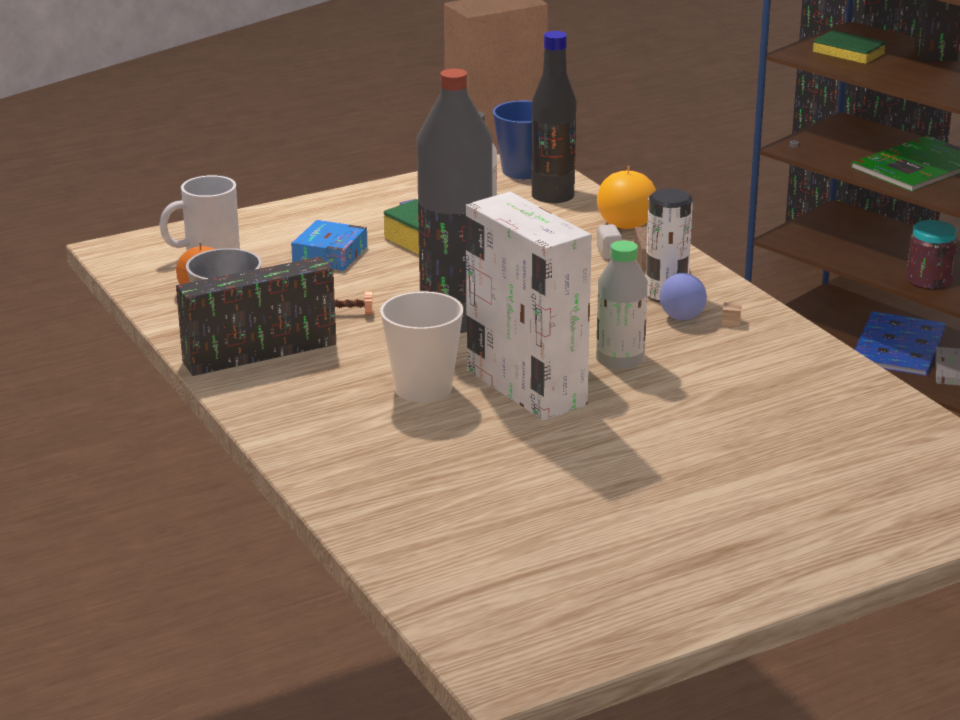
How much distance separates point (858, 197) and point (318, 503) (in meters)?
2.376

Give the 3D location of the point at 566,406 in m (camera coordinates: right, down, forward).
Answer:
(0.096, 0.051, 2.133)

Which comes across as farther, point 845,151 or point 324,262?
point 845,151

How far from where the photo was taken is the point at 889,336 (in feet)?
12.666

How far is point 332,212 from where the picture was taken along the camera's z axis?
8.619 ft

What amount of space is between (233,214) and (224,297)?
31.1cm

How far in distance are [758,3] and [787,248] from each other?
2228mm

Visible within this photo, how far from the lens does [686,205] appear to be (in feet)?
7.609

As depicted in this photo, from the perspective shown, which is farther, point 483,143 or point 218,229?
point 218,229

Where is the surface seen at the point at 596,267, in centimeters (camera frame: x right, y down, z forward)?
(14.9, -11.8, 246.9)

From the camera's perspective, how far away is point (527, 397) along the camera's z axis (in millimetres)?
2134

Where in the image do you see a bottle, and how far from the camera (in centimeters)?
[450,185], 221.9 centimeters

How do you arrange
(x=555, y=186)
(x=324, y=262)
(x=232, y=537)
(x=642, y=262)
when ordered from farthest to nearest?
(x=232, y=537) → (x=555, y=186) → (x=642, y=262) → (x=324, y=262)

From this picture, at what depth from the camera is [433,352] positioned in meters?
2.122

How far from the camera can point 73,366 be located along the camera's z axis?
3.804m

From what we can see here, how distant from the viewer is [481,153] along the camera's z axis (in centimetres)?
221.4

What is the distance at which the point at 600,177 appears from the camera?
4.645 m

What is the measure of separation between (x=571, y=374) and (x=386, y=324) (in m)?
0.211
